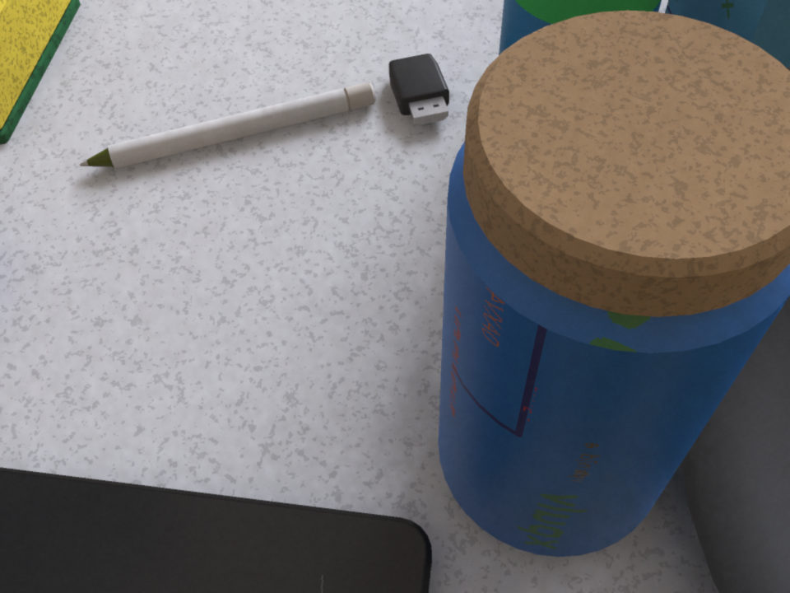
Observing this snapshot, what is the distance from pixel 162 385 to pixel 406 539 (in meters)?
0.095

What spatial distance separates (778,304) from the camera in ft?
0.474

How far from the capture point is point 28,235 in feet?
1.016

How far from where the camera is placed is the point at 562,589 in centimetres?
23.5

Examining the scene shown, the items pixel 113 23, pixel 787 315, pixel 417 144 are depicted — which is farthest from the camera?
pixel 113 23

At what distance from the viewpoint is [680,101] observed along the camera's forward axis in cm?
14.4

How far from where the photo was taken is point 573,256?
12.9 centimetres

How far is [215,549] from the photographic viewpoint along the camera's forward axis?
23.5cm

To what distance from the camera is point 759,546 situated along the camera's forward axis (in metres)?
0.227

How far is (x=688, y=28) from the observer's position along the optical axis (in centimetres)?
15.4

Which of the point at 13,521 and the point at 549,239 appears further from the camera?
the point at 13,521

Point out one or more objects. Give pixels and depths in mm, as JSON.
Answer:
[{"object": "jar", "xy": [606, 268], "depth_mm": 128}, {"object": "pen", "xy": [233, 127], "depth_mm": 327}]

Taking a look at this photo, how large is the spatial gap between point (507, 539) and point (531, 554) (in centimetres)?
1.3

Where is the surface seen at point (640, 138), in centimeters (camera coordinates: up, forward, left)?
(2.6, 14.0, -4.1)

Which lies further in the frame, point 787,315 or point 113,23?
point 113,23

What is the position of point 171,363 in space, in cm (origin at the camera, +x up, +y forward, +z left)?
(-2.2, 27.8, 7.3)

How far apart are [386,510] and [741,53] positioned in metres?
0.158

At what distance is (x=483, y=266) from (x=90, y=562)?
0.503 feet
